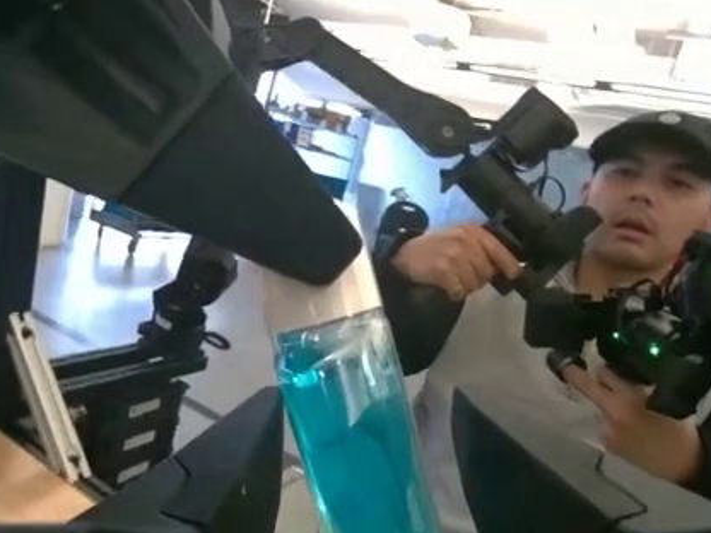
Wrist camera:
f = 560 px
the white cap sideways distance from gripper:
left 0.014 m
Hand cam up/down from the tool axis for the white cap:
up
